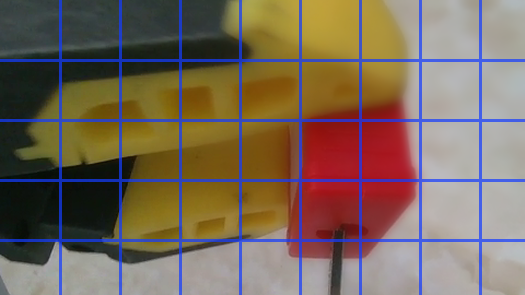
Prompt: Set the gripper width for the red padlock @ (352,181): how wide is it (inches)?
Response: 0.8

